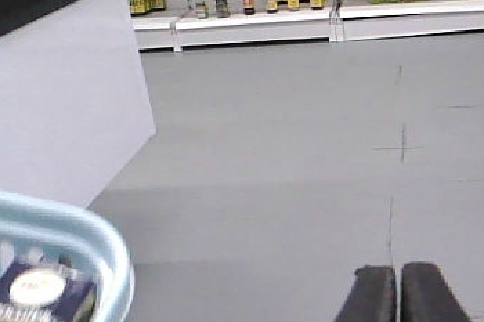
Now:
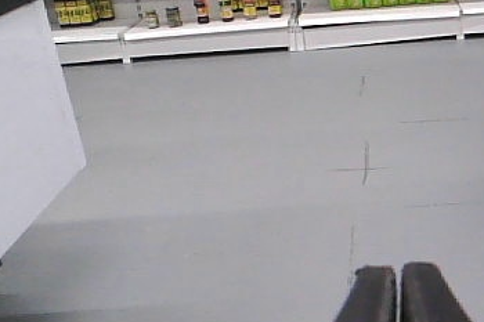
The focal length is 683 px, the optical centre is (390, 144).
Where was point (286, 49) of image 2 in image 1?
[327, 39]
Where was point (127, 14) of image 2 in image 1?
[178, 5]
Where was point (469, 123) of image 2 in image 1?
out of view
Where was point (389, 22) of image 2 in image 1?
[425, 15]
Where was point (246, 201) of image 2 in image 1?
[293, 174]
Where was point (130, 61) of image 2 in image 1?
[181, 49]
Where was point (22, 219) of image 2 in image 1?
[106, 174]
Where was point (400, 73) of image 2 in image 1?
[436, 63]
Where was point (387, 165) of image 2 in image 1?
[424, 145]
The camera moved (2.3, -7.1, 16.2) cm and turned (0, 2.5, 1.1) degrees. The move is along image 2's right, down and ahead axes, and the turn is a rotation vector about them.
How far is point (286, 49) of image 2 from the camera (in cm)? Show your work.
Same point in image 1: (327, 39)
Lens distortion: small
Without the rotation = (327, 39) rotated by (0, -2.5, -1.1) degrees = (295, 40)
Disparity in x = 295 − 286 = 9 px, too small to triangulate
Estimated depth ≈ 383.4 cm
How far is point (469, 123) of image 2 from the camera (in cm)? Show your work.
Same point in image 1: out of view, so can't triangulate
Estimated depth ≈ 269.2 cm
